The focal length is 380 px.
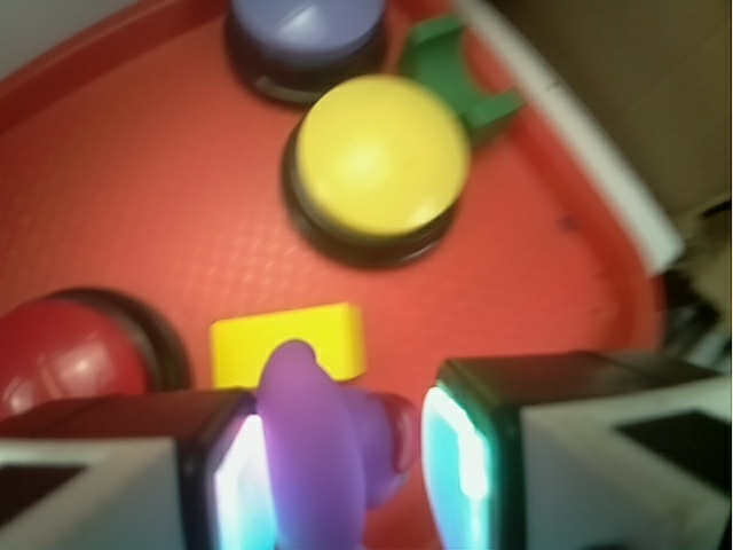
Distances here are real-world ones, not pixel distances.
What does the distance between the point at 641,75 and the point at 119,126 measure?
28.1 centimetres

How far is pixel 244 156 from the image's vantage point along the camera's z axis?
0.616 ft

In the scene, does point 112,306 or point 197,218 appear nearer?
point 112,306

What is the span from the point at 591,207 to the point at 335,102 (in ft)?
0.477

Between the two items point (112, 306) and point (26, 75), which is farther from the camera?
point (26, 75)

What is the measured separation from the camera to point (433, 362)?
179 millimetres

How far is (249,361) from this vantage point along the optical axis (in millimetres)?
159

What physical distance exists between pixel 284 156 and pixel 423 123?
63 mm

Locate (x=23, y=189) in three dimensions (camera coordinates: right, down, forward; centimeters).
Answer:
(-15.9, -4.4, 17.1)

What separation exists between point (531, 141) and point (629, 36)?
7.9 cm

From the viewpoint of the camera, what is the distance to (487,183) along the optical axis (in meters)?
0.202

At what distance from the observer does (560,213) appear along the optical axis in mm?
205

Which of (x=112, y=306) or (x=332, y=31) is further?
(x=332, y=31)

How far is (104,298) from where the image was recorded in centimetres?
14.6

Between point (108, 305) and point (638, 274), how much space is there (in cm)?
25.0

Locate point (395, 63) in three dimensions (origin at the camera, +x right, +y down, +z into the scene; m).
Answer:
(0.027, -0.122, 0.208)

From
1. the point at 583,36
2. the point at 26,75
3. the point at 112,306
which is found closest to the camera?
the point at 112,306

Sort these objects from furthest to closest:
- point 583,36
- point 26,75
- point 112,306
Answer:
point 583,36, point 26,75, point 112,306

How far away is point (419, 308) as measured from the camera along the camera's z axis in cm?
18.3

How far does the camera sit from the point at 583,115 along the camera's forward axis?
0.736 feet

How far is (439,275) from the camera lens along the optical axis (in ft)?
0.617

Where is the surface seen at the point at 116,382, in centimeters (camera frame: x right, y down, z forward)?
(-8.1, 3.6, 12.8)

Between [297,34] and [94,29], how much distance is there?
0.108m
